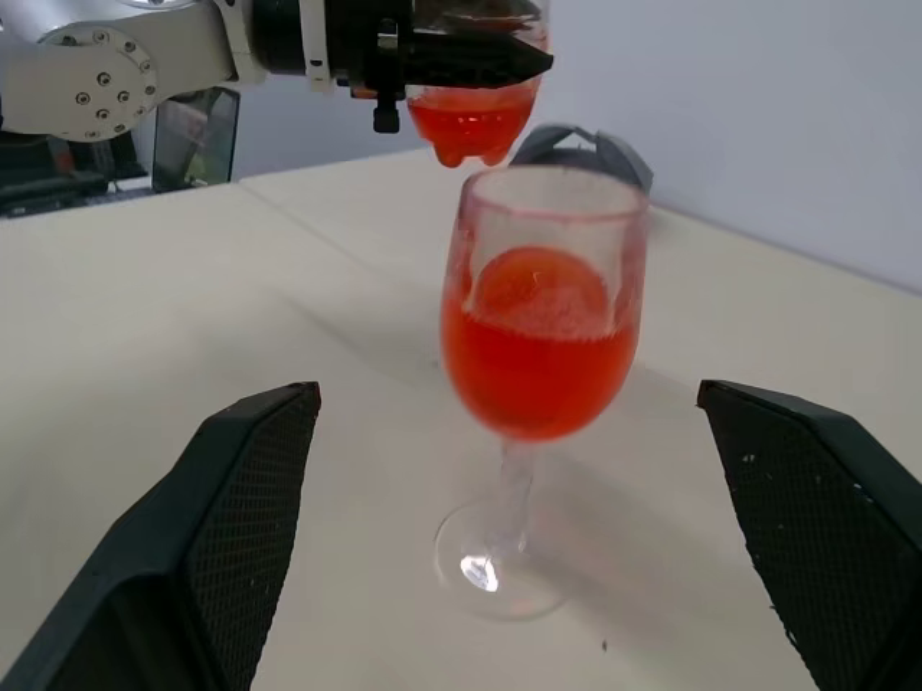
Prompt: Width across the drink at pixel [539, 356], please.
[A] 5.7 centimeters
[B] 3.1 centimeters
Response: A

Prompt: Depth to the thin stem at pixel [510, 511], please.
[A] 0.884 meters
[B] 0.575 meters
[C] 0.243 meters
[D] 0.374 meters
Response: C

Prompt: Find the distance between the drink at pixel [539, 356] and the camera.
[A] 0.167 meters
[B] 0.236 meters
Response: A

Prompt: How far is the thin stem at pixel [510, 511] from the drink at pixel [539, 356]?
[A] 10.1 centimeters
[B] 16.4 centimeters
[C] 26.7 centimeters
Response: A

